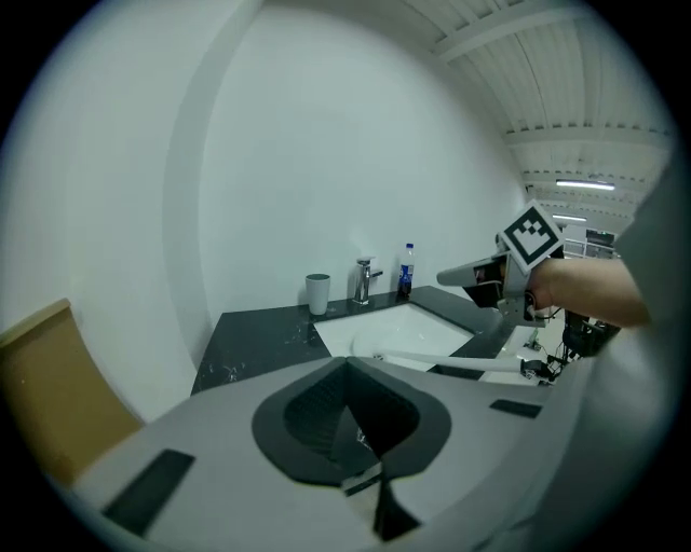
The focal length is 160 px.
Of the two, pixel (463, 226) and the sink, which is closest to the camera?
sink

